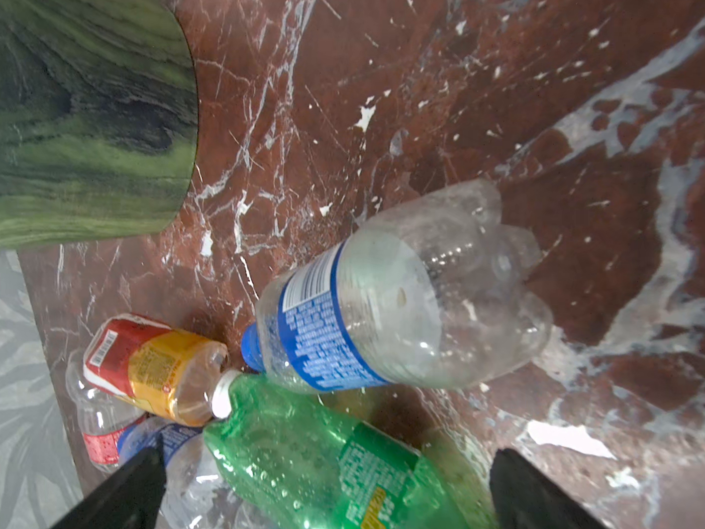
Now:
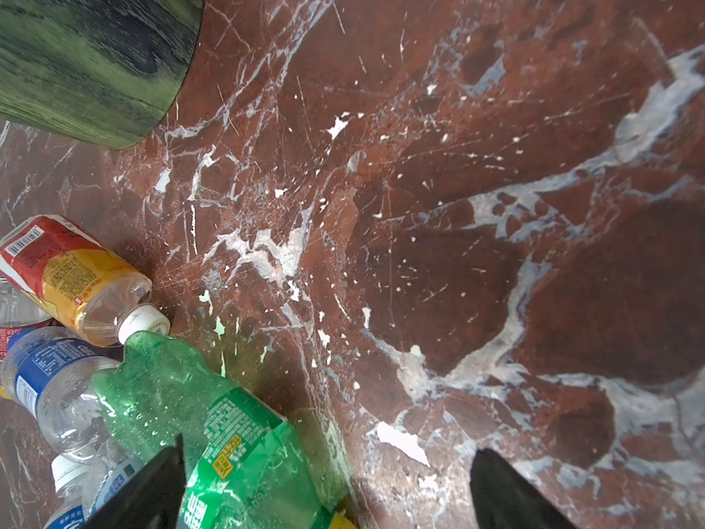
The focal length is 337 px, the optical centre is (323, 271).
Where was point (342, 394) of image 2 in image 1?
[469, 402]
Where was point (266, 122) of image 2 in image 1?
[289, 144]
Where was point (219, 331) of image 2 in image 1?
hidden
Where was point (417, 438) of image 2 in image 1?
[586, 428]
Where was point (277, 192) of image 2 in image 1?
[323, 210]
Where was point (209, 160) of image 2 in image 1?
[244, 207]
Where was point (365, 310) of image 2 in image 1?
[466, 302]
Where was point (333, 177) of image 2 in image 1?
[378, 170]
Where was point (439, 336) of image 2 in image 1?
[573, 298]
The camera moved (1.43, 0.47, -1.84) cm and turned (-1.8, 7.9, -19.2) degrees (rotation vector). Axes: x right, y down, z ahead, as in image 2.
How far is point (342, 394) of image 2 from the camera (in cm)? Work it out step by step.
Same point in image 1: (469, 402)
Lens distortion: small, but non-square pixels can throw off triangulation
Estimated depth ≈ 18.1 cm
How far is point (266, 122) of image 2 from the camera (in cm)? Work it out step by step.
Same point in image 1: (289, 144)
Lens distortion: small, but non-square pixels can throw off triangulation
Estimated depth ≈ 21.6 cm
